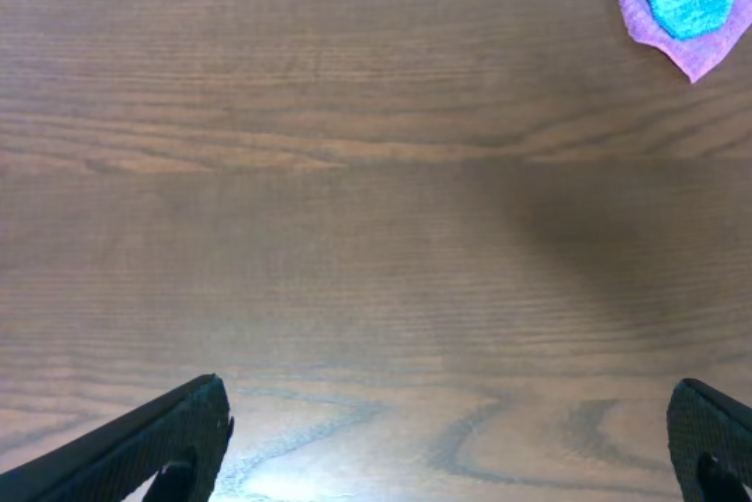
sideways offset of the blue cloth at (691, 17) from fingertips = Right by 0.209 meters
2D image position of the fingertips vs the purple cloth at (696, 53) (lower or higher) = Lower
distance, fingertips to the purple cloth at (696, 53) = 0.407 meters
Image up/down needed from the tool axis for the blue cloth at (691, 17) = Up
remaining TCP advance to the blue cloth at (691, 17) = 0.359 meters
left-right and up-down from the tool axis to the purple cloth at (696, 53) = Right by 0.211 meters / up by 0.062 meters
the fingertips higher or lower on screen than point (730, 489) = Higher
